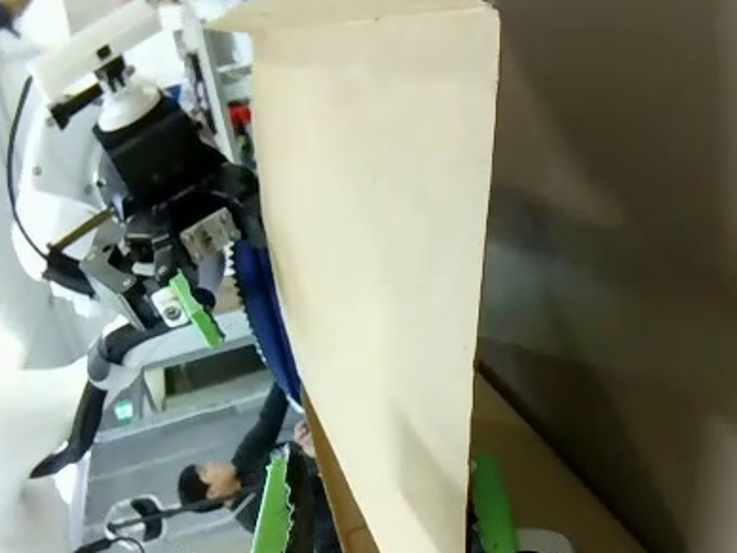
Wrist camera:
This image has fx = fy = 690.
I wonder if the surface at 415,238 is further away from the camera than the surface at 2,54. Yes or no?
No
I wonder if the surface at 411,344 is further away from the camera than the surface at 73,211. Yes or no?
No
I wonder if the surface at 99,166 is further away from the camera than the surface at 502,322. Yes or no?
Yes
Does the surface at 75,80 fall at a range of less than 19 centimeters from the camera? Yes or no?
No
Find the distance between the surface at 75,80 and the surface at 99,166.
Around 5.5 centimeters
